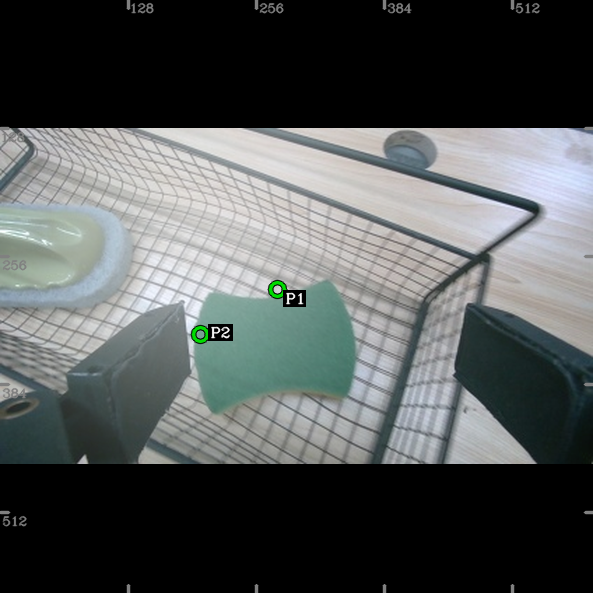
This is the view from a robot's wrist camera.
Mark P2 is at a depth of 21.0cm.
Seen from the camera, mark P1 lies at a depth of 23.1cm.
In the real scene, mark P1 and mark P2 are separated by 6.4cm, point to point.
